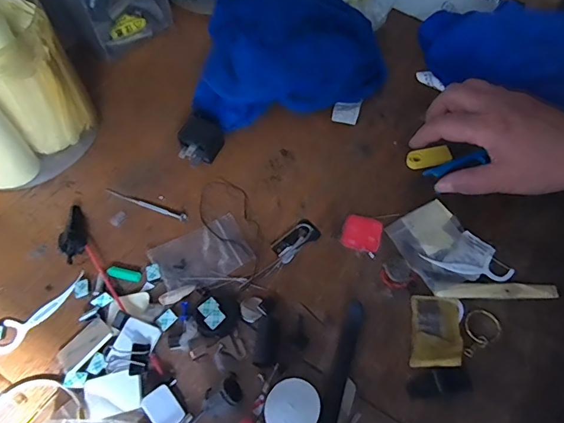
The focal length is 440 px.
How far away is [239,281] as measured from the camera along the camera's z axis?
34.7 cm

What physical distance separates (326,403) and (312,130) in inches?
9.50

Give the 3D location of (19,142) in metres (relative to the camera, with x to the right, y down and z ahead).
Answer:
(-0.212, -0.057, 0.388)

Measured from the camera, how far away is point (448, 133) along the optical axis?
32.1 cm

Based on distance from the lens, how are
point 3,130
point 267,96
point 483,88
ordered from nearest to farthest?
point 483,88
point 3,130
point 267,96

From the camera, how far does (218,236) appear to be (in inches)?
14.54

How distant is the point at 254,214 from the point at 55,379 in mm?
179

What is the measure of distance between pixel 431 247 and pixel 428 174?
0.248 ft

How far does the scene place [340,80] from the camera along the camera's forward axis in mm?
434

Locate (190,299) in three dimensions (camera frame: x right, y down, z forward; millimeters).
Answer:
(-65, 65, 339)

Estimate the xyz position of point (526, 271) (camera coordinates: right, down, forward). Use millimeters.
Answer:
(194, 47, 332)

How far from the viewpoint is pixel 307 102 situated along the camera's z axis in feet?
1.42

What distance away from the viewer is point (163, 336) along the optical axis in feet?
1.08

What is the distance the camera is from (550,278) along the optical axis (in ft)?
1.07

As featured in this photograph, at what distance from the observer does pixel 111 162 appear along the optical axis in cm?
41.6

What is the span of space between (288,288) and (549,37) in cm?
34.4

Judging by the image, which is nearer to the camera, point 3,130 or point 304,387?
point 304,387

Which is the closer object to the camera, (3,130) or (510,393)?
(510,393)

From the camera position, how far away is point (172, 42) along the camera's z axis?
19.35 inches

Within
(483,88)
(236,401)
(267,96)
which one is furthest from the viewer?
(267,96)

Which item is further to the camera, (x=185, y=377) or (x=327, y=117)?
(x=327, y=117)

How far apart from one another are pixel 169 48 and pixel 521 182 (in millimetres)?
378

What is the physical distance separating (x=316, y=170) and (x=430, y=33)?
6.92 inches
